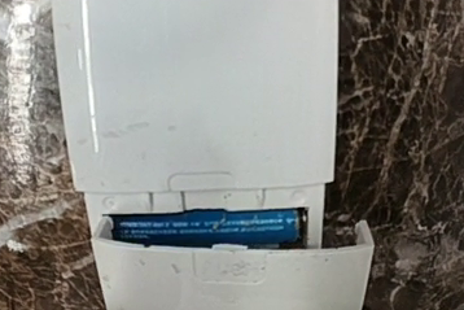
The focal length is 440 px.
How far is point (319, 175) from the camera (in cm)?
8.9
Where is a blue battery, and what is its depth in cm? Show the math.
Location: (204, 227)
Edges: (114, 228), (302, 228)
Apparent size = 302 - 114 = 188 px
Actual size: about 4.1 cm
Depth = focal length * actual size / apparent size = 440 * 4.1 / 188 = 9.6 cm
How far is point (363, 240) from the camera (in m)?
0.080
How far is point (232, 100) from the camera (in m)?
0.084
